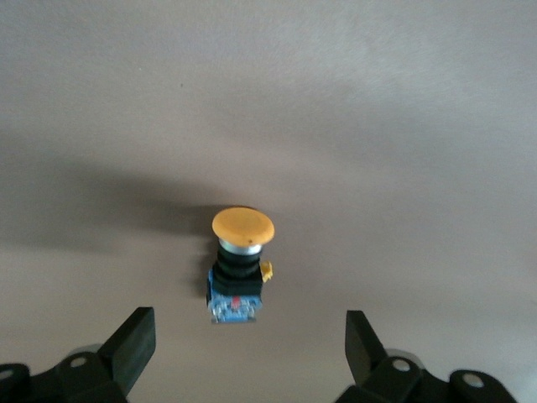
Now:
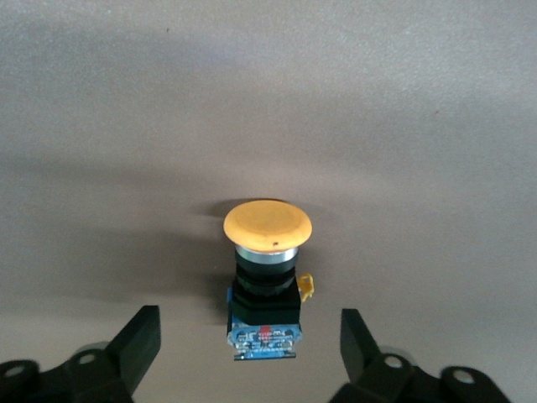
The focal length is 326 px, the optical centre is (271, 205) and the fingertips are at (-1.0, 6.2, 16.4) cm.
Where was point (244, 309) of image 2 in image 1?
[221, 286]
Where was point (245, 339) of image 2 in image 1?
[221, 308]
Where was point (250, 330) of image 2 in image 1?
[225, 301]
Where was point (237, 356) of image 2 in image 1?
[213, 320]
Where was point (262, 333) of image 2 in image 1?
[233, 304]
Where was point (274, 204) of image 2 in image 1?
[249, 211]
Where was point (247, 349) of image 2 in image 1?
[221, 315]
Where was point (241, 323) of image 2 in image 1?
[218, 296]
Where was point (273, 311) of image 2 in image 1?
[242, 288]
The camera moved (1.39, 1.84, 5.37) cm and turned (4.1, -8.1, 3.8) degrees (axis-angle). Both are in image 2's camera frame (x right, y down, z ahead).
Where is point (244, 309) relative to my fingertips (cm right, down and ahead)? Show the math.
Same point in image 1: (221, 286)
Lens distortion: small
With the camera's turn undone = (221, 286) rotated by (-4.1, 8.1, -3.8) degrees = (273, 312)
Parallax in x = 273 - 244 = 29 px
Pixels from centre = 273 - 271 = 2 px
Depth = (focal length · move right - pixels from centre · move ahead) / parallax = (326 · 1.39 - 2 · 5.37) / 29 = (453.14 - 10.74) / 29 = 442.4 / 29 = 15.3 cm
Right of the camera = (x - centre x) · depth / focal length = (244 - 271) · 15.3 / 326 = -1.3 cm
Down from the camera = (y - centre y) · depth / focal length = (309 - 205) · 15.3 / 326 = 4.9 cm
Offset = (right, down, depth) - fingertips = (-1.3, 4.9, 15.3) - (-1.0, 6.2, 16.4) = (-0.3, -1.3, -1.1) cm
Between the fingers? maybe
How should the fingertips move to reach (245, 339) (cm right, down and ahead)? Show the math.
Same point in image 1: (221, 308)
Lens distortion: small
With the camera's turn undone = (221, 308) rotated by (-4.1, 8.1, -3.8) degrees = (275, 335)
Parallax in x = 275 - 245 = 30 px
Pixels from centre = 275 - 271 = 4 px
Depth = (focal length · move right - pixels from centre · move ahead) / parallax = (326 · 1.39 - 4 · 5.37) / 30 = (453.14 - 21.48) / 30 = 431.66 / 30 = 14.4 cm
Right of the camera = (x - centre x) · depth / focal length = (245 - 271) · 14.4 / 326 = -1.1 cm
Down from the camera = (y - centre y) · depth / focal length = (339 - 205) · 14.4 / 326 = 5.9 cm
Offset = (right, down, depth) - fingertips = (-1.1, 5.9, 14.4) - (-1.0, 6.2, 16.4) = (-0.1, -0.3, -2.0) cm
Between the fingers? yes
